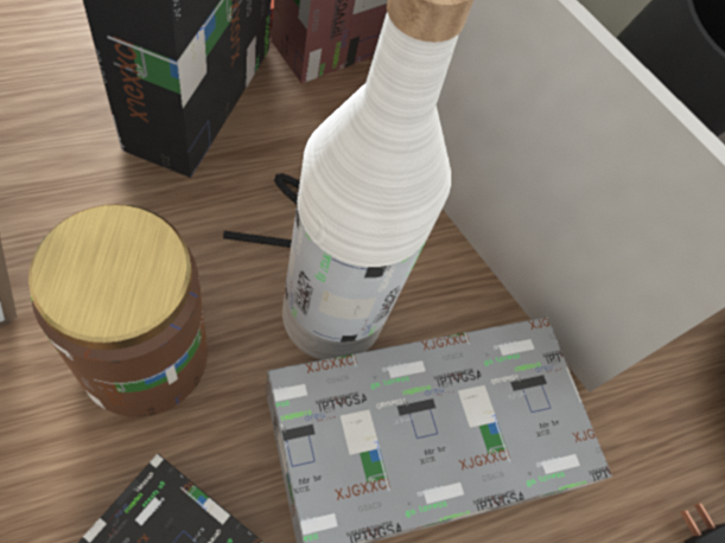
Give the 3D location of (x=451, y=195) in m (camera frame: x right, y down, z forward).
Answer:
(0.072, -0.062, 0.539)

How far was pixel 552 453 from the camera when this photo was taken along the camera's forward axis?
0.433 meters

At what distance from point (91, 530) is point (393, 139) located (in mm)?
286

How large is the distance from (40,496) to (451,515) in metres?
0.256

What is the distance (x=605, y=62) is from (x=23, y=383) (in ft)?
1.349

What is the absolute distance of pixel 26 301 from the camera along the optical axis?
0.464 metres

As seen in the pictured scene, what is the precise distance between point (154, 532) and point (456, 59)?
0.360 metres

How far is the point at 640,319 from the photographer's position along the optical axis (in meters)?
0.424

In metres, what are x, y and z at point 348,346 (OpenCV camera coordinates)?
(-0.010, 0.052, 0.457)

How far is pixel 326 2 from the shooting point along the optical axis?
52.9 centimetres

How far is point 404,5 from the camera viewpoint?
0.235 metres

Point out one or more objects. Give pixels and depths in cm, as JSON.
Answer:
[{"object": "bottle", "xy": [375, 176], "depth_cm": 30.0}, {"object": "jar", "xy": [122, 307], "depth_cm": 33.2}]

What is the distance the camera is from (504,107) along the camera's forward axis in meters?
0.439

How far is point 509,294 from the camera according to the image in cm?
53.2

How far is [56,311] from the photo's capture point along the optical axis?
325 mm
